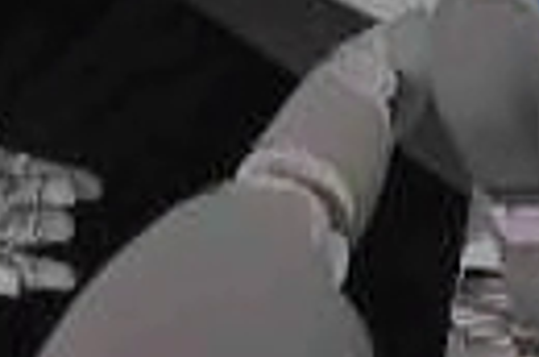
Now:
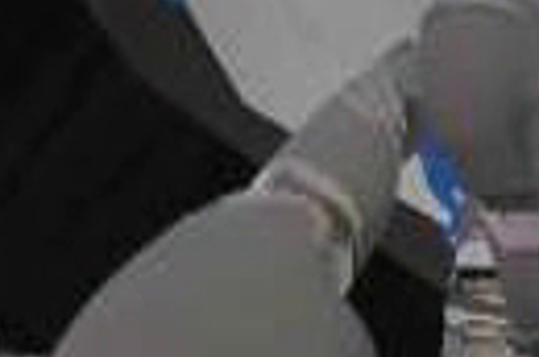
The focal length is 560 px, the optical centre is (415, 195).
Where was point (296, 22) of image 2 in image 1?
out of view
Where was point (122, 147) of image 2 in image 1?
[129, 67]
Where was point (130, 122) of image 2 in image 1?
[140, 44]
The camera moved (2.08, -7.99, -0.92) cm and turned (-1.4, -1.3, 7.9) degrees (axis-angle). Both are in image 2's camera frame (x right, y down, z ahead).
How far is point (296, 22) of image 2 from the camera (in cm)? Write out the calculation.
Match in image 1: out of view, so can't triangulate
Depth ≈ 24.4 cm
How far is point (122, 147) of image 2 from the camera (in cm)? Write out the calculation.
Match in image 1: (129, 67)
Lens distortion: too large to triangulate
Depth ≈ 113.5 cm
